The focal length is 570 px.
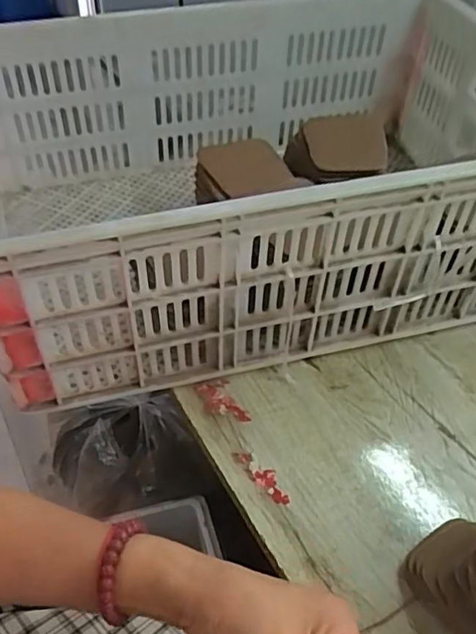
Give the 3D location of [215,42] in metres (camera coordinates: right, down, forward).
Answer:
(-0.033, -0.327, 0.817)

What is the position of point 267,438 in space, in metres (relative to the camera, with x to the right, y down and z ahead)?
(0.027, 0.119, 0.528)

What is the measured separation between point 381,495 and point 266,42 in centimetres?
60.8

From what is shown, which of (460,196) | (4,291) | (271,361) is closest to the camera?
(4,291)

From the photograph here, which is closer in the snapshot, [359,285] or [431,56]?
[359,285]

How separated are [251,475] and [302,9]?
0.613m

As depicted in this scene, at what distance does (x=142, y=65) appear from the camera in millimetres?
790

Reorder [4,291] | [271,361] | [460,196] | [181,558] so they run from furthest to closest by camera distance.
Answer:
[271,361] → [460,196] → [4,291] → [181,558]

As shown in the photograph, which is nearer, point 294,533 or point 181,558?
point 181,558

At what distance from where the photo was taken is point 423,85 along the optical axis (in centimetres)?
88.8

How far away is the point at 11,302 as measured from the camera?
17.63 inches

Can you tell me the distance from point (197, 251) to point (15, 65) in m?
0.417

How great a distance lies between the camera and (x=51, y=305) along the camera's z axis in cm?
46.4

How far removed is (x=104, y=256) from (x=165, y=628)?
295mm

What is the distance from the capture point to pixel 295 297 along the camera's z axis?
553mm

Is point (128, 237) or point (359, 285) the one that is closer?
point (128, 237)

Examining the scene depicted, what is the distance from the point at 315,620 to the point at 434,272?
0.407 metres

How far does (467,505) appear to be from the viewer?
0.477 meters

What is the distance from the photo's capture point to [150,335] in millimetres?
522

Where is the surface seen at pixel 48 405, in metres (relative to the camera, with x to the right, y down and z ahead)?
(-0.183, 0.089, 0.534)

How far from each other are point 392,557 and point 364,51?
2.328ft

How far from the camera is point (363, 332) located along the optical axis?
61.7cm

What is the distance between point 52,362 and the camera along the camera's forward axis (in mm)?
503
